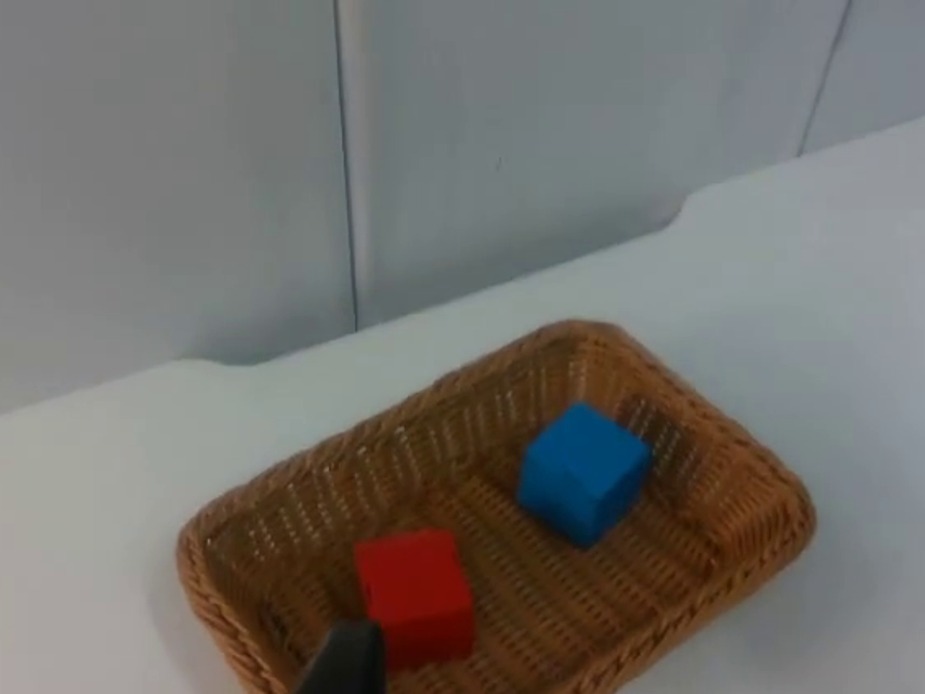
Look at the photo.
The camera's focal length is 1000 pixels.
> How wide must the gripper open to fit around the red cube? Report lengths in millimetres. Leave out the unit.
51
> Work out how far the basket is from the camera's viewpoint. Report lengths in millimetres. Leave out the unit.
537
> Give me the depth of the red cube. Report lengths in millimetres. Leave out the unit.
486
